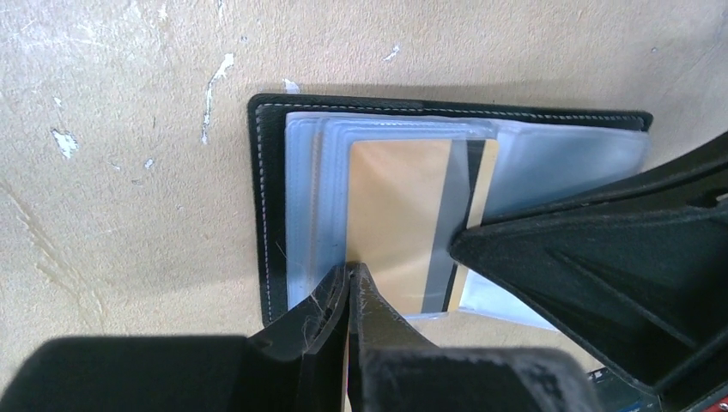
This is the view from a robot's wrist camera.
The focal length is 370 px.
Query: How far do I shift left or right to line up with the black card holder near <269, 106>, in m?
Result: Left 0.026 m.
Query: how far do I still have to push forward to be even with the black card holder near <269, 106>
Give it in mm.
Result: Approx. 26 mm.
